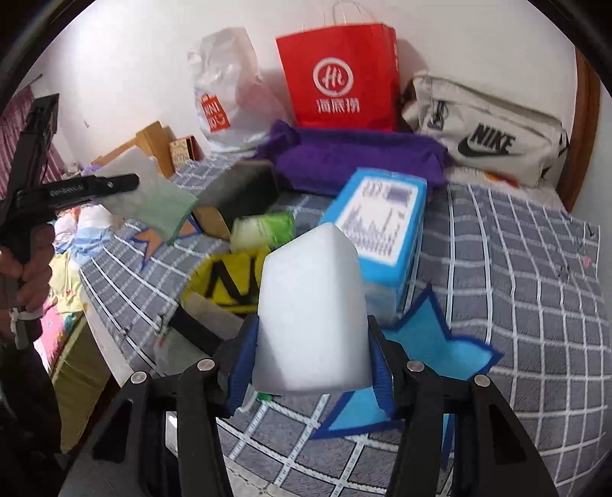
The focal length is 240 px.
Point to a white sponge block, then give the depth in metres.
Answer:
(312, 310), 0.096 metres

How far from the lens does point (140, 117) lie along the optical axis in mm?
789

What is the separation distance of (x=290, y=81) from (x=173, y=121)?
680 millimetres

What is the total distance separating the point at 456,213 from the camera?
0.274 metres

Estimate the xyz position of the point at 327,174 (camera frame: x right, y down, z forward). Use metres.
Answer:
(0.027, -0.146, 0.381)

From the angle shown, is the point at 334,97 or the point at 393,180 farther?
the point at 334,97

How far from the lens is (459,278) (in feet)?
0.695

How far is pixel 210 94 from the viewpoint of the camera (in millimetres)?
400

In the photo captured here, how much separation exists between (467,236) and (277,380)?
0.268m

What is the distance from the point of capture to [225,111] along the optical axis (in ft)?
1.406

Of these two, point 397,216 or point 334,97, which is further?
point 334,97

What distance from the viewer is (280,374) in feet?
0.288

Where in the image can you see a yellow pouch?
[226, 281]

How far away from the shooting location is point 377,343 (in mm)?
89

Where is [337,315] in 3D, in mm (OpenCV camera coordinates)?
(11, 22, 91)

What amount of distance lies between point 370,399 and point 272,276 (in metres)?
0.125

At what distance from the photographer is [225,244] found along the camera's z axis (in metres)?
0.310

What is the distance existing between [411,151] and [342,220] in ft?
0.934
